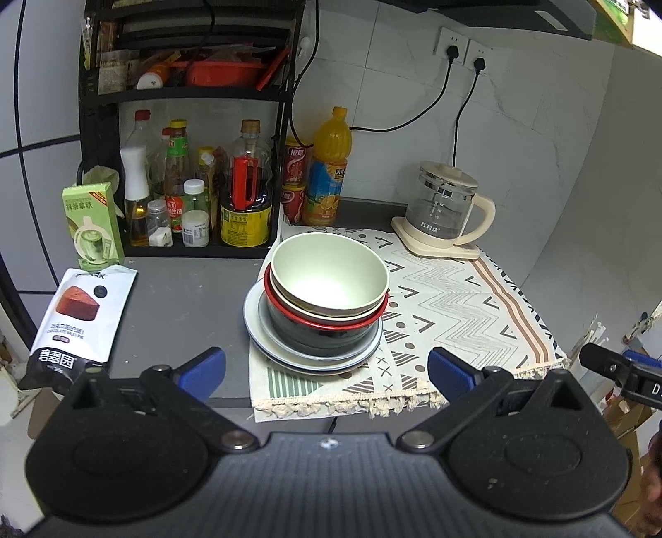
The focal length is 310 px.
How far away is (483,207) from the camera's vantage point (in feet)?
2.093

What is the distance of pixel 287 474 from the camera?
49 millimetres

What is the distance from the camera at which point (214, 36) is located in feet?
1.427

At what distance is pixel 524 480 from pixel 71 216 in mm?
611

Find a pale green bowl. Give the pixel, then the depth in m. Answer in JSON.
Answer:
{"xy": [329, 275], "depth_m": 0.444}

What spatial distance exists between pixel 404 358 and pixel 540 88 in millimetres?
889

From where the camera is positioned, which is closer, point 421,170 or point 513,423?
point 513,423

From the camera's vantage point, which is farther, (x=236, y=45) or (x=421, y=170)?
(x=421, y=170)

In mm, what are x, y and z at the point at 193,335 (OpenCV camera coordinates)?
(-200, 87, 419)

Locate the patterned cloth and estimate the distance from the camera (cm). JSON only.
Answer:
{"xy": [455, 298], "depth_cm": 59.4}

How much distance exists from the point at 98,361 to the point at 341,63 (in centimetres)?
71.2

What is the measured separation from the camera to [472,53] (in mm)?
558

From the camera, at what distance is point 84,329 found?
333mm

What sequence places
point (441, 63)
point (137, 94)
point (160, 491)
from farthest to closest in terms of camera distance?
point (441, 63) → point (137, 94) → point (160, 491)

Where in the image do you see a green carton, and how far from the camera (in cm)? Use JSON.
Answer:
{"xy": [93, 225], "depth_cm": 41.3}

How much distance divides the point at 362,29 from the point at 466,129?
384mm

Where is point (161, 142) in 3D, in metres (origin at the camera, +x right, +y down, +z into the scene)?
(-0.335, -0.270, 0.511)

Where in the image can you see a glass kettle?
[443,207]

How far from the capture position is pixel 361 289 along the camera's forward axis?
42.4 cm

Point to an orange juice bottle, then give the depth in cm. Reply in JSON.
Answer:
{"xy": [329, 165], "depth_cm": 62.0}

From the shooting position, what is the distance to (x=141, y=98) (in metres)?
0.371

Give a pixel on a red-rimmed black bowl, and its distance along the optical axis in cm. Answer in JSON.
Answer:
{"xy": [327, 331], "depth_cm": 35.3}

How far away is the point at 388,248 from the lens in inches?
27.26
